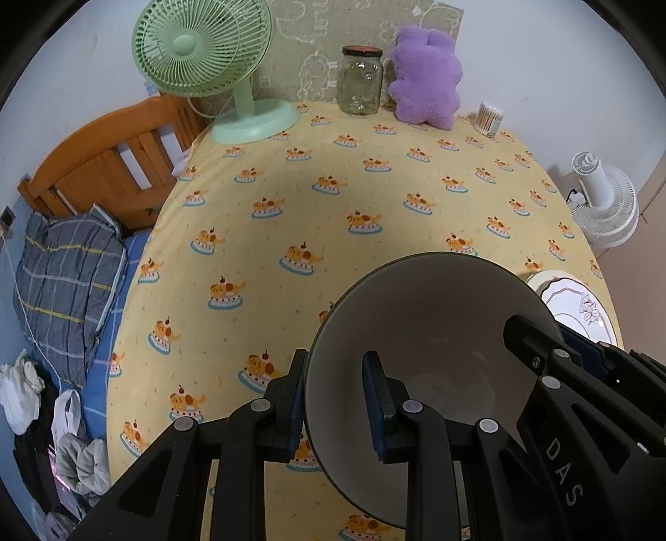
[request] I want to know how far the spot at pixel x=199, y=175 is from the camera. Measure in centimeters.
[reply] 31.7 centimeters
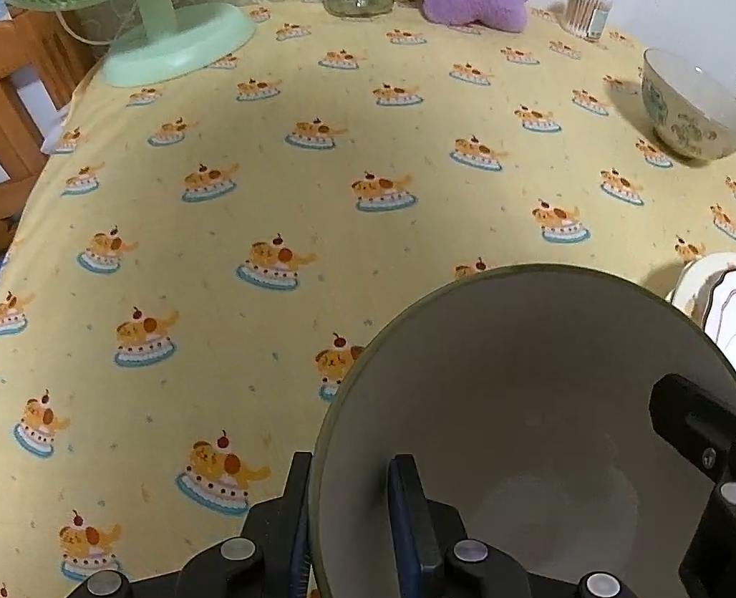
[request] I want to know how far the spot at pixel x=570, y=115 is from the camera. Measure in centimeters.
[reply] 33.0 centimeters
